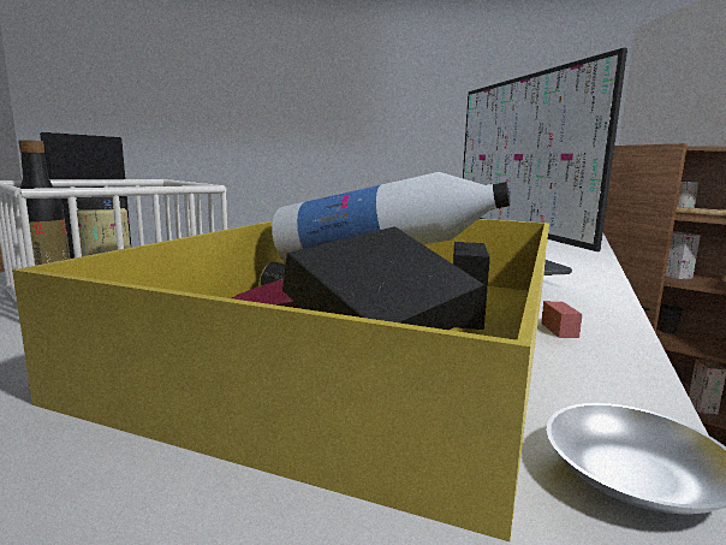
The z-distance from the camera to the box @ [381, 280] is 35.8 centimetres.
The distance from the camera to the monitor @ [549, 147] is 89.4 centimetres.
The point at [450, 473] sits 28.0 centimetres from the camera.
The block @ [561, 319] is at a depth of 59.7 centimetres.
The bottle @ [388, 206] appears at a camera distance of 59.2 centimetres.
